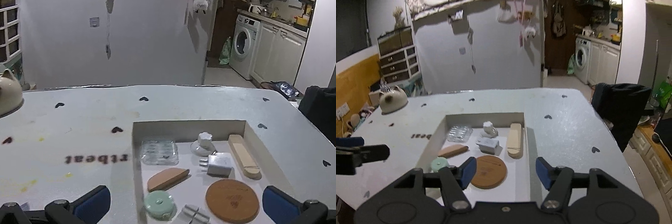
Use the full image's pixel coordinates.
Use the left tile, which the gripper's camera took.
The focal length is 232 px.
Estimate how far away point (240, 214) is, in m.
0.367
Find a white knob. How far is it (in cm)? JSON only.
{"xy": [203, 143], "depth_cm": 49.2}
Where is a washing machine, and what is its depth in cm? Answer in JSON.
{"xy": [245, 47], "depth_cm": 285.8}
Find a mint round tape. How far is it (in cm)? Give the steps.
Location: (160, 204)
Edge pixels: (144, 205), (176, 205)
Apparent span = 176 - 144 = 32 px
True span ≈ 5.2 cm
Distance = focal length * true span / apparent span = 232 * 5.2 / 32 = 37.7 cm
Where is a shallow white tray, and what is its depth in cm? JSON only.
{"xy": [190, 123], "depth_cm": 51.8}
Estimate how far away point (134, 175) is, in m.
0.405
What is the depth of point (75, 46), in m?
1.140
